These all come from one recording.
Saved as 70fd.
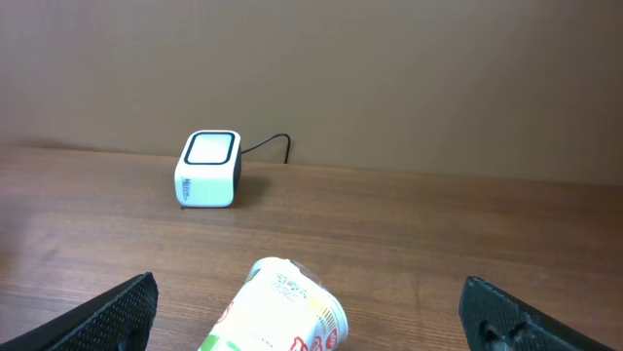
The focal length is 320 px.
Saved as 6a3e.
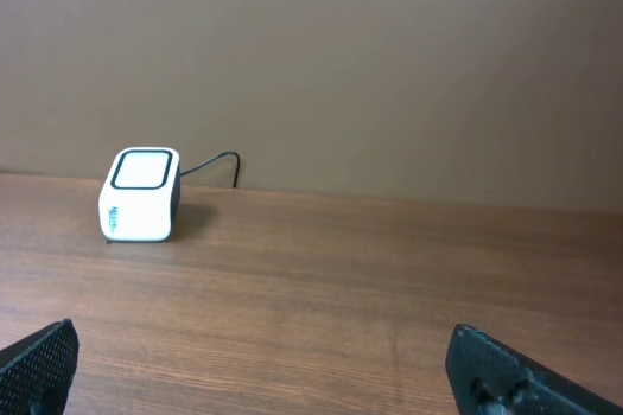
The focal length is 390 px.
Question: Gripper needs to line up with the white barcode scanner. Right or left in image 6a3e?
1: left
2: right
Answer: 1: left

